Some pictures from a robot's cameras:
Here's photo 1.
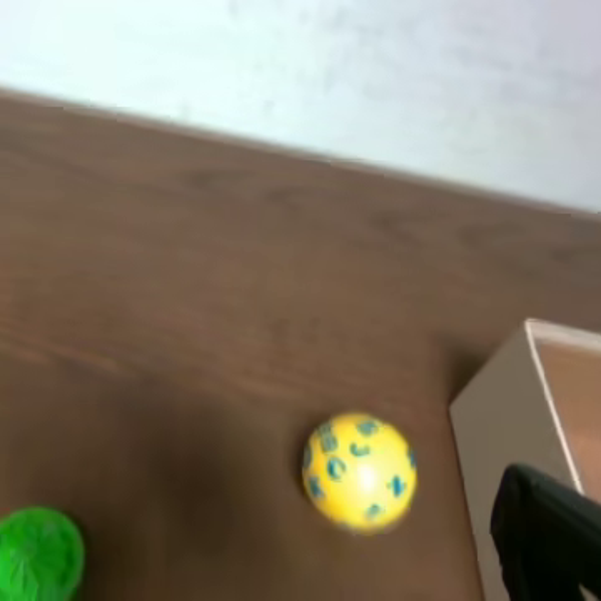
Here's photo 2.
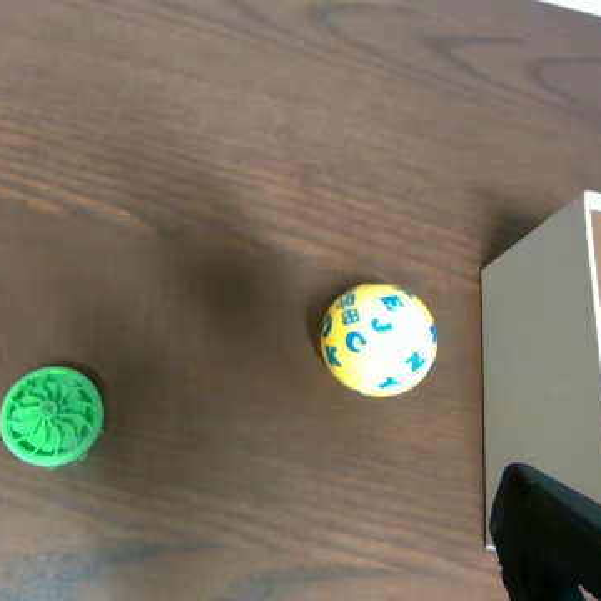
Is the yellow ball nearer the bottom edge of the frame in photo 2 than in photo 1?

no

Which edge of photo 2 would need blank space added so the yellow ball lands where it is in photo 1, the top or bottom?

top

